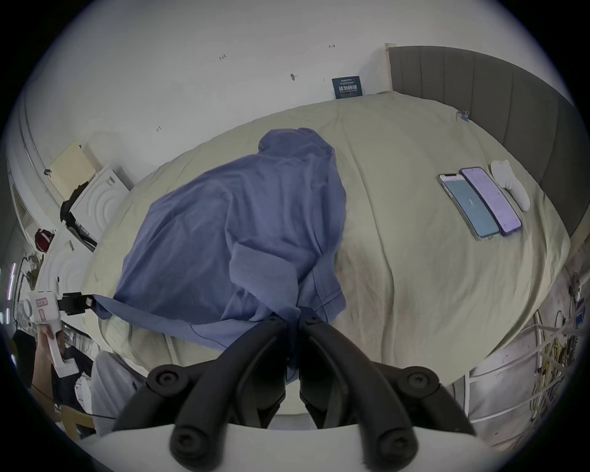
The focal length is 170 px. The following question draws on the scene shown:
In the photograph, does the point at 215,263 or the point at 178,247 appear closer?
the point at 215,263

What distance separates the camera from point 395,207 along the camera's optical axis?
9.20 inches

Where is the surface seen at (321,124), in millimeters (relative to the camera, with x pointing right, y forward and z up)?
(85, 479, 357)

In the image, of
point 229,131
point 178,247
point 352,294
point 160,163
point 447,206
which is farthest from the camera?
point 160,163

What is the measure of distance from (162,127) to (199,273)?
4.202ft

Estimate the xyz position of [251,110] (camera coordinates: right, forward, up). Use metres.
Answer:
(-0.268, 0.870, 0.769)

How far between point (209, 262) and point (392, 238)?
27.3 centimetres

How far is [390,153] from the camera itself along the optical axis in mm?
307

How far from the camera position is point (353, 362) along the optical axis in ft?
0.176

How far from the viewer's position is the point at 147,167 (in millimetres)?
1035

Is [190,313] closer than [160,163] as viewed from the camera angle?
Yes

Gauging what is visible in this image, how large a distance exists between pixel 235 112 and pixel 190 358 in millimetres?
1186

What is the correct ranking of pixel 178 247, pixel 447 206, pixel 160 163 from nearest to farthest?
pixel 447 206, pixel 178 247, pixel 160 163

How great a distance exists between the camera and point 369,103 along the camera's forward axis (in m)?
0.544

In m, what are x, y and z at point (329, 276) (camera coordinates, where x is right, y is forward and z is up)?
(0.039, 0.191, -0.046)

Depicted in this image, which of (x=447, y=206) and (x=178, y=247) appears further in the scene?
(x=178, y=247)

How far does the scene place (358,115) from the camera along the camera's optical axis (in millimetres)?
466

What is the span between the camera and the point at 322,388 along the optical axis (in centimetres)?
6.2

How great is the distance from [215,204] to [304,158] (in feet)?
0.681

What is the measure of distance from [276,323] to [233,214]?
0.244m

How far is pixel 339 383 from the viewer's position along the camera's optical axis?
0.047 m

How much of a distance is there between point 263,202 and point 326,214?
0.378 ft

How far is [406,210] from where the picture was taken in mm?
225
